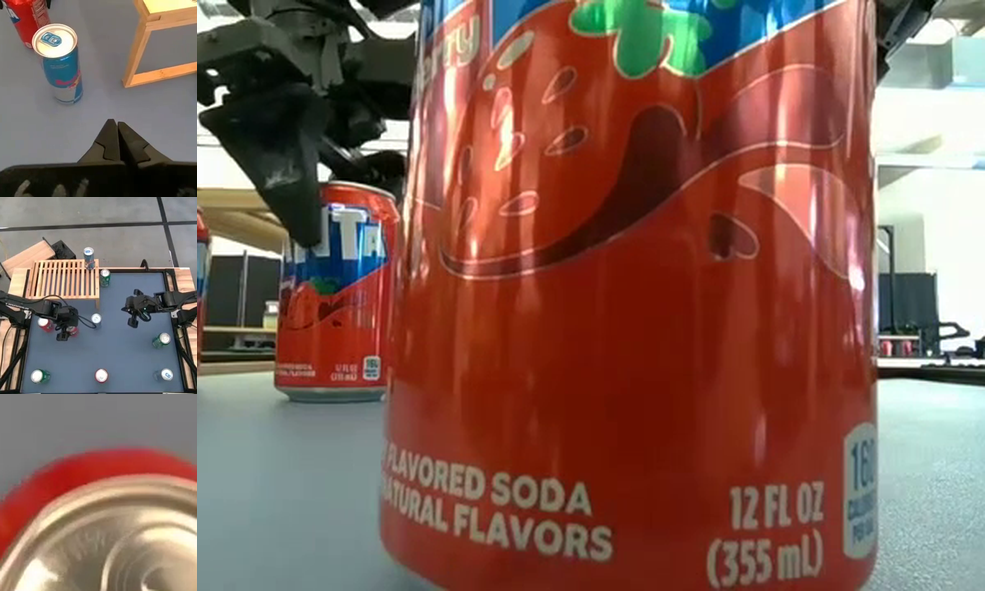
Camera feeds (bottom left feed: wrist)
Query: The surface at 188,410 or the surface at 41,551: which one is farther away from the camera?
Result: It would be the surface at 188,410.
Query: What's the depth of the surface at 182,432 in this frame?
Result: 19.8 cm, roughly.
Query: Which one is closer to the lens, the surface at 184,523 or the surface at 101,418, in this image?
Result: The closer one is the surface at 184,523.
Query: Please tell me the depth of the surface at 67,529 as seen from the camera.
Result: 7.7 cm or so.
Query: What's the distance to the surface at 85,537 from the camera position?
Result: Roughly 7.8 cm.
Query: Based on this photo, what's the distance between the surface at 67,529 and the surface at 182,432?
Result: About 13.3 cm, straight-line.
